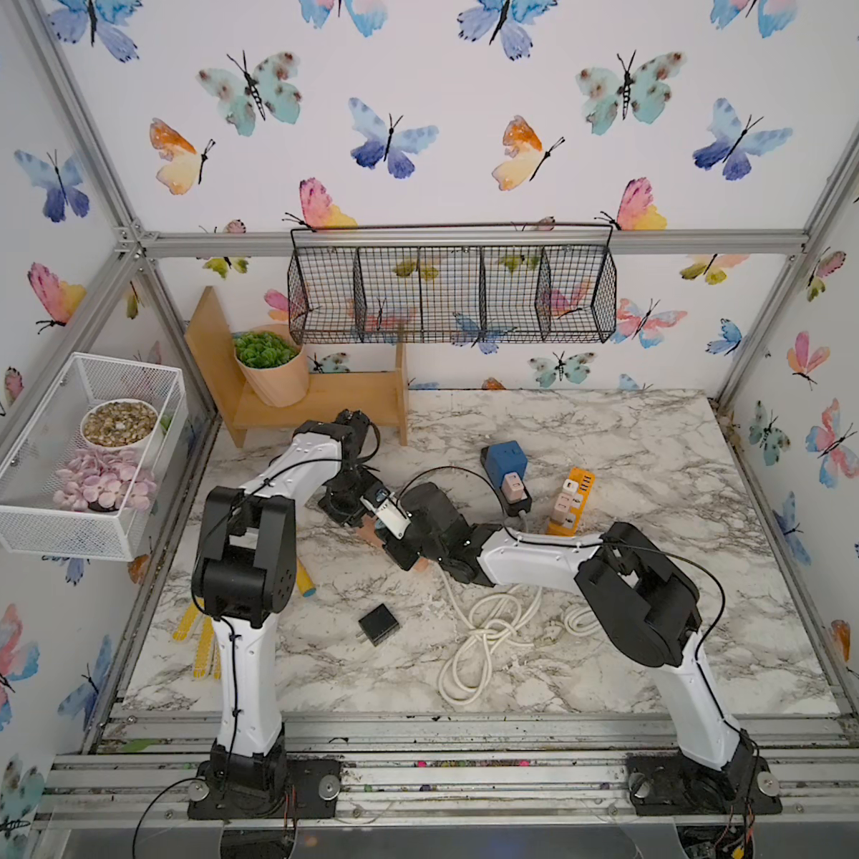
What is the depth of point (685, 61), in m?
0.771
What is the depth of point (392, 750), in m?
0.807
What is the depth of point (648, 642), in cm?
53.3
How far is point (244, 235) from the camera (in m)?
0.954
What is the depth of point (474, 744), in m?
0.813
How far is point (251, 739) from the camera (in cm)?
63.0
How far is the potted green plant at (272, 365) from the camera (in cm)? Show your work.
Actual size ~ 13.8 cm
Endpoints: (235, 365), (308, 365)
Size in pixels = 308 - 235 = 73 px
Focal length ~ 540 px
Distance = focal length * actual size / size in pixels = 540 * 13.8 / 73 = 102.1 cm
